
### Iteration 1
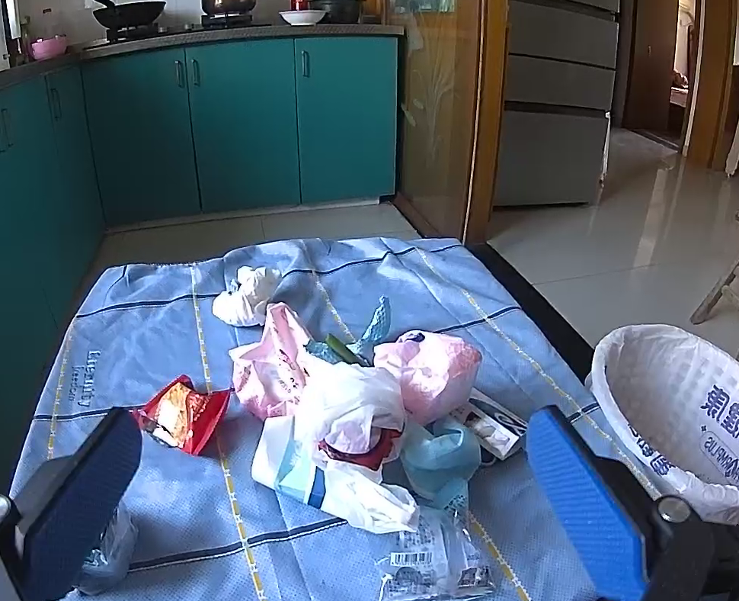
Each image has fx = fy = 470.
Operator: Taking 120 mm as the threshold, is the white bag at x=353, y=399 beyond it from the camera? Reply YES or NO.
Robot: YES.

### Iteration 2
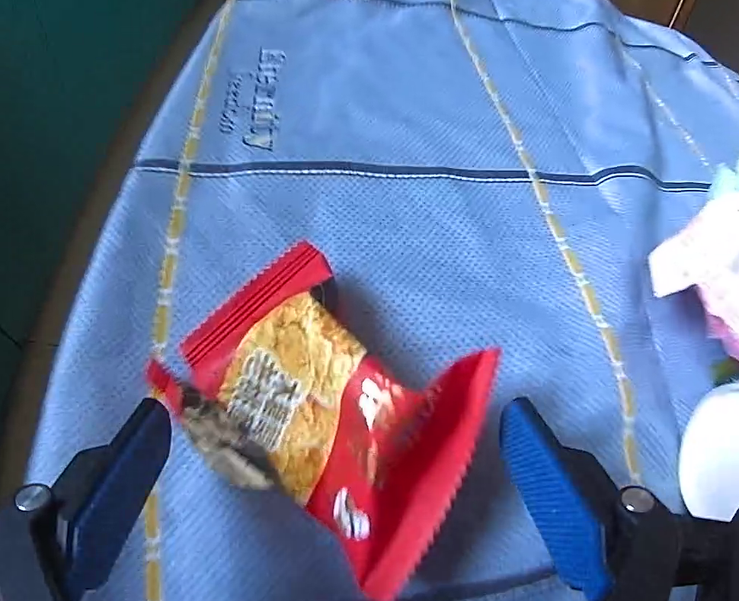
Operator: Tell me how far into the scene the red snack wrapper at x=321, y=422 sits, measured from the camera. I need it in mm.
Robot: About 115 mm.
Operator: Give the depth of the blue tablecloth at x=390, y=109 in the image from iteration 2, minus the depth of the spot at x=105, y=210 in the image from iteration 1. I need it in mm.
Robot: -1465 mm.
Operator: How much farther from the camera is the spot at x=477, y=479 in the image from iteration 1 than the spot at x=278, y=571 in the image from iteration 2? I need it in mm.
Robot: 228 mm.

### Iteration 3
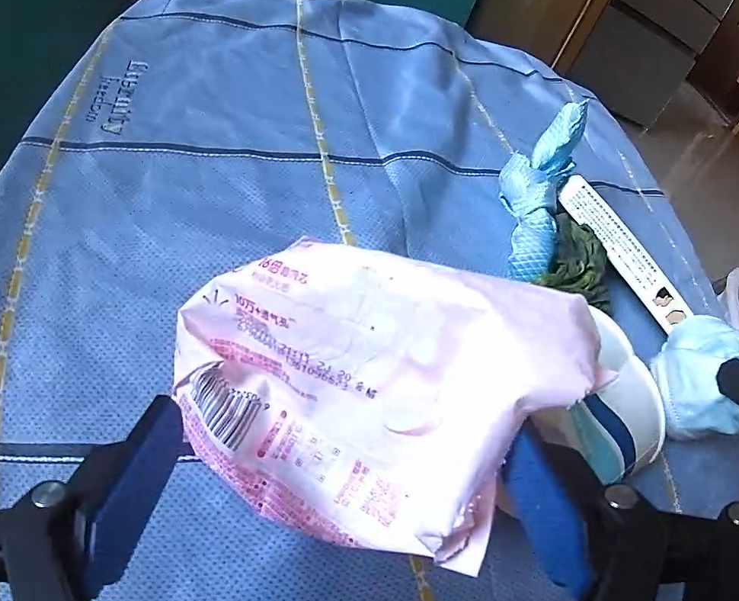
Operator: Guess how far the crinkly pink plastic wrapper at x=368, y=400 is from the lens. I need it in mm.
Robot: About 110 mm.
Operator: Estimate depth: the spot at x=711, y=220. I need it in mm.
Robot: About 1655 mm.
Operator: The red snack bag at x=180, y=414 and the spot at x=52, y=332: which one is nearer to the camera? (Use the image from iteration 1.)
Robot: The red snack bag at x=180, y=414.
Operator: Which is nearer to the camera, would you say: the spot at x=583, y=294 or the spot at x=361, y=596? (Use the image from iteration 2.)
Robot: The spot at x=361, y=596.
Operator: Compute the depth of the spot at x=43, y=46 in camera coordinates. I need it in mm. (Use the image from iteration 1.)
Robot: About 1109 mm.
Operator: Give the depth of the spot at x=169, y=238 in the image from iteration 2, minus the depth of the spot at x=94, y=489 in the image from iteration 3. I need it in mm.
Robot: 90 mm.
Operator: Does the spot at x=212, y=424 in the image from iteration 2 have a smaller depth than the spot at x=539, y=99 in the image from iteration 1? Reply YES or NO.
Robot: YES.
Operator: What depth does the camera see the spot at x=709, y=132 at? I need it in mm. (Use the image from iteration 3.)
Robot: About 2627 mm.
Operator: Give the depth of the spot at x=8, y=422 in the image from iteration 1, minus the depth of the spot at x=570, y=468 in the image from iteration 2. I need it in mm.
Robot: 688 mm.
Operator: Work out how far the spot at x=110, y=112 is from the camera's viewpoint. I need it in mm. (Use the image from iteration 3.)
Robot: About 232 mm.
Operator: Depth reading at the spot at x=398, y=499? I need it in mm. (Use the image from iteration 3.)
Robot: About 106 mm.
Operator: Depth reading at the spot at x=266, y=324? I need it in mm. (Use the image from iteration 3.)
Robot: About 114 mm.
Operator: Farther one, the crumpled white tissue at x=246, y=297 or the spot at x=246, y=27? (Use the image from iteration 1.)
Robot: The spot at x=246, y=27.
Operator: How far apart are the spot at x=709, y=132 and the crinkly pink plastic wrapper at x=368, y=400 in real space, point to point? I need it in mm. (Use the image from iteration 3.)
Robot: About 3784 mm.
